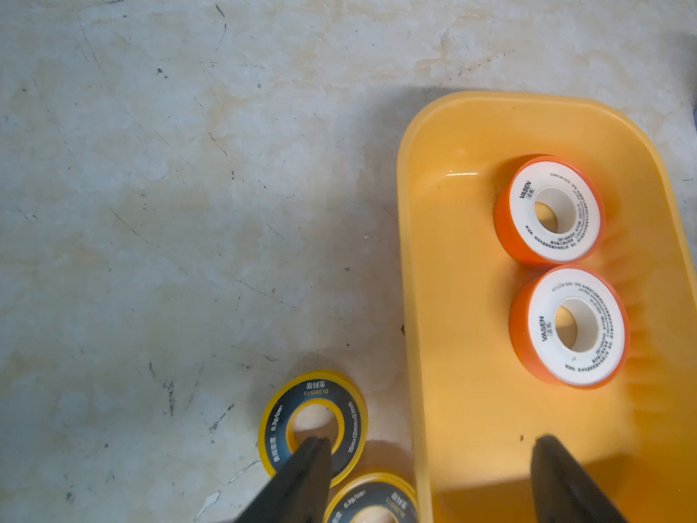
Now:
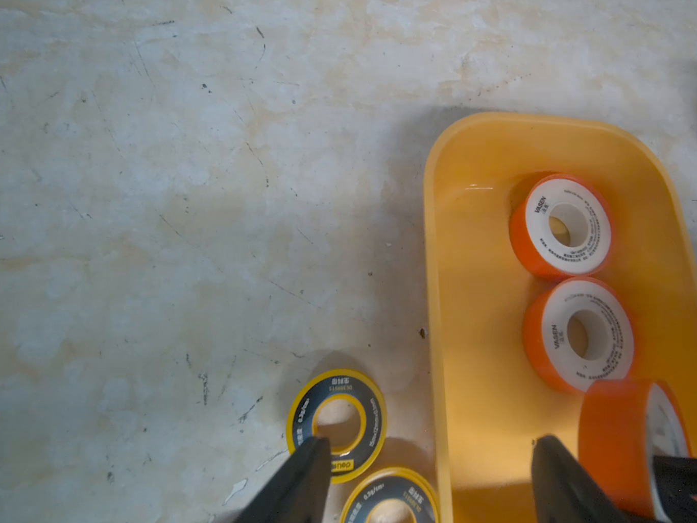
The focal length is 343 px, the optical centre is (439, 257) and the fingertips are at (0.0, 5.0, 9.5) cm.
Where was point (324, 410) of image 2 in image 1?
[300, 416]
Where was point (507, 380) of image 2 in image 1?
[493, 376]
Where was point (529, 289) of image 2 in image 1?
[514, 279]
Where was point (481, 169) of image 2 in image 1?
[461, 153]
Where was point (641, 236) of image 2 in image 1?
[631, 219]
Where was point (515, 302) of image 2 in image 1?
[501, 293]
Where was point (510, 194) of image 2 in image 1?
[494, 180]
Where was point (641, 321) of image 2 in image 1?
[632, 309]
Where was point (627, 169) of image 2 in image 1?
[616, 150]
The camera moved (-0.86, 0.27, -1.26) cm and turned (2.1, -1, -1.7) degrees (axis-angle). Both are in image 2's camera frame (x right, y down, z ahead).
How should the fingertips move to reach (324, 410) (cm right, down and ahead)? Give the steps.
Match in image 1: (300, 416)
Lens distortion: small
Corrected for the turn = (300, 416) rotated by (-2.1, 1, 1.7) degrees = (300, 426)
Disparity in x = 300 - 324 = -24 px
Pixels from centre = 300 - 439 = -139 px
Depth = (focal length × move right - pixels from centre × move ahead) / disparity = (343 × (-0.86) - (-139) × (-1.26)) / (-24) = (-294.98 - 175.14) / (-24) = -470.12 / (-24) = 19.6 cm
Right of the camera ≈ -6.6 cm
Down from the camera ≈ 8.2 cm
Offset = (right, down, depth) - fingertips = (-6.6, 8.2, 19.6) - (0.0, 5.0, 9.5) = (-6.6, 3.2, 10.1) cm
Between the fingers? no
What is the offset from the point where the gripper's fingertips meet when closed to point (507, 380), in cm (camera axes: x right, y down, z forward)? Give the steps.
Match in image 1: (493, 376)
Lens distortion: small
Corrected for the turn = (493, 376) rotated by (-2.1, 1, 1.7) degrees = (496, 392)
Disparity in y = 392 - 380 = 12 px
Pixels from centre = 392 - 257 = 135 px
Depth = (focal length × move down - pixels from centre × move ahead) / disparity = (343 × 0.27 - 135 × (-1.26)) / 12 = (92.61 - (-170.1)) / 12 = 262.71 / 12 = 21.9 cm
Right of the camera ≈ 4.3 cm
Down from the camera ≈ 7.4 cm
Offset = (right, down, depth) - fingertips = (4.3, 7.4, 21.9) - (0.0, 5.0, 9.5) = (4.3, 2.4, 12.4) cm
Between the fingers? no
